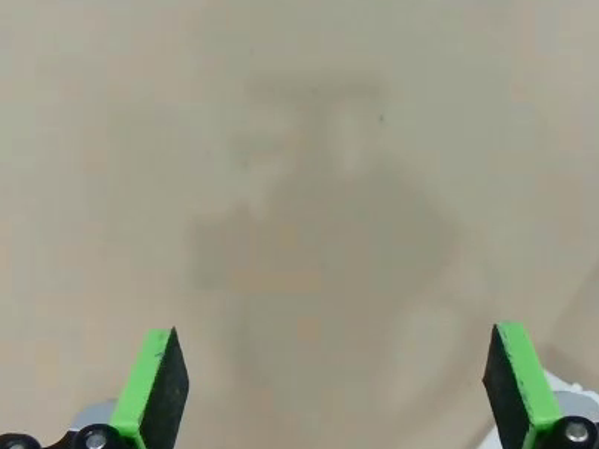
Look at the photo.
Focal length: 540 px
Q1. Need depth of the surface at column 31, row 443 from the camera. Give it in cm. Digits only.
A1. 9

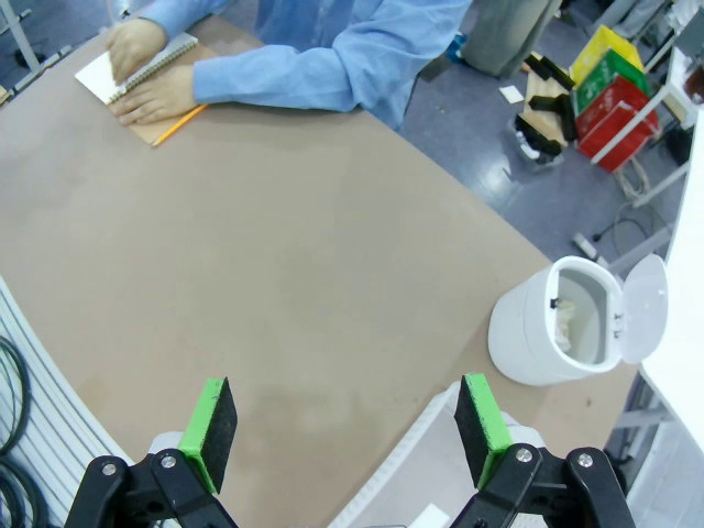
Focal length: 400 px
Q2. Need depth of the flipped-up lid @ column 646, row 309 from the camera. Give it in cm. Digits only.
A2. 35

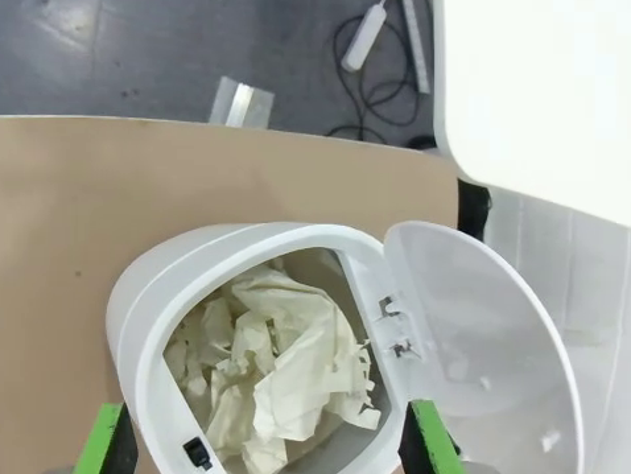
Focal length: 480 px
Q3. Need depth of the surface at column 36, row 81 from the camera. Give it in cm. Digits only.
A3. 97

